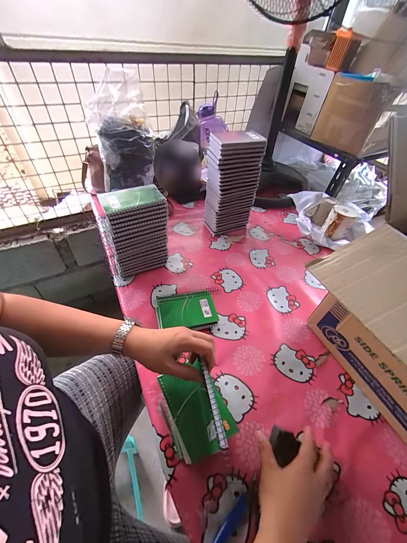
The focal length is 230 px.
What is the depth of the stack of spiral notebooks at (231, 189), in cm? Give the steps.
Endpoints: (238, 130), (234, 231)
True size ≈ 31.4 cm
Apparent size = √((238 − 234)² + (231 − 130)²) = 101 px
Depth = focal length × true size ÷ apparent size = 230 × 31.4 ÷ 101 = 71.5 cm
